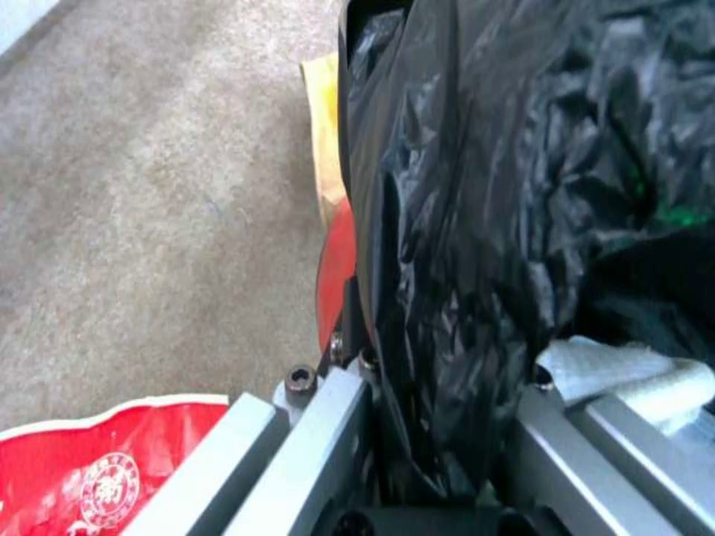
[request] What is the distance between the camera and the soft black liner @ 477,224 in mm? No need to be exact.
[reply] Roughly 67 mm
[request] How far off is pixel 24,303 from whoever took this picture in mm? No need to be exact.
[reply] Roughly 311 mm
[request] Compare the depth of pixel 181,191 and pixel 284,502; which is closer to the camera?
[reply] Pixel 284,502
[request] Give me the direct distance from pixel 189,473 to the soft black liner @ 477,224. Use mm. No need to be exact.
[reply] Roughly 64 mm
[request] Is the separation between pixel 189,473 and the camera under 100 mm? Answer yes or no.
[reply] Yes
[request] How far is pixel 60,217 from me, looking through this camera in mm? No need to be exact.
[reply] Roughly 341 mm
